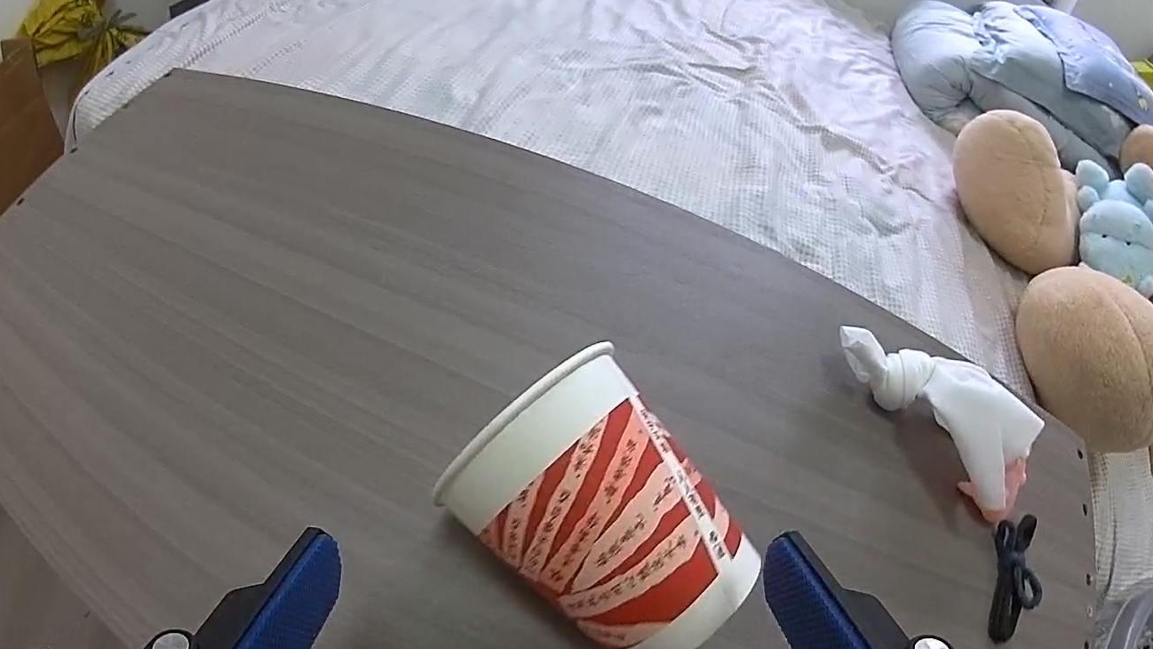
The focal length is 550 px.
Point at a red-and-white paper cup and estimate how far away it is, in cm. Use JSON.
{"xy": [607, 509], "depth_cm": 13.1}
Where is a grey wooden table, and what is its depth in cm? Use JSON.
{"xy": [242, 323], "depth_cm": 21.1}
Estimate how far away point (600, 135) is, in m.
0.47
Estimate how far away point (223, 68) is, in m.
0.47
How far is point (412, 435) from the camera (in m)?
0.20
